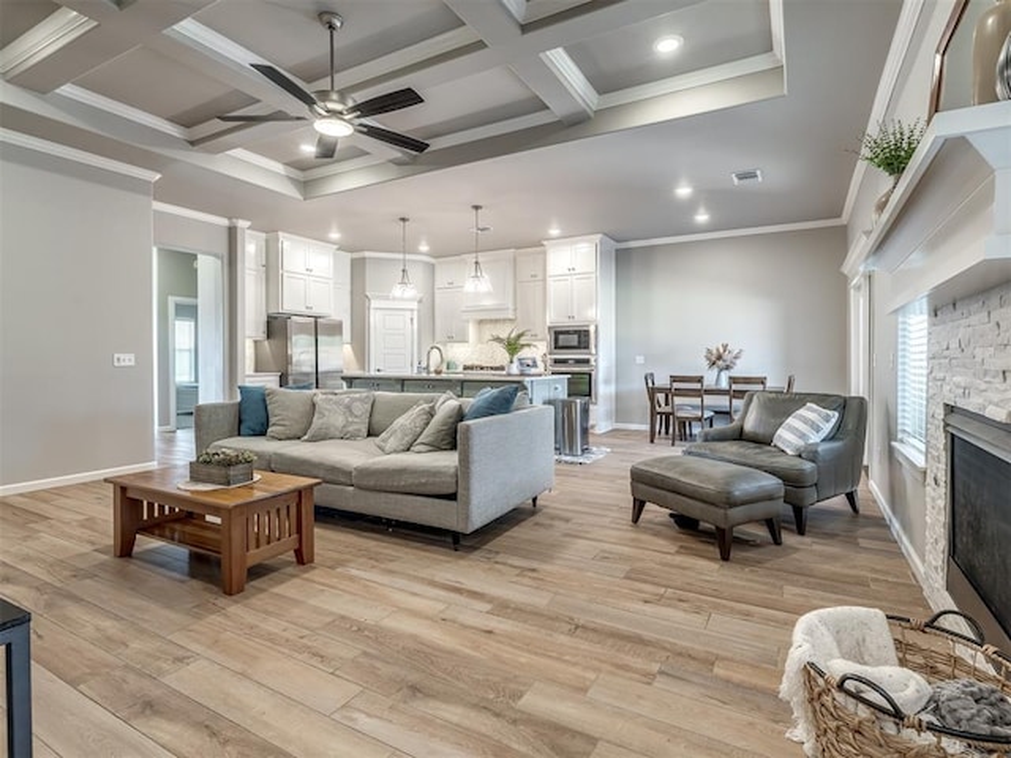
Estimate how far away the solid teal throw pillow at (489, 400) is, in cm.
341.8
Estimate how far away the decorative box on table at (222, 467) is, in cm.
271.9
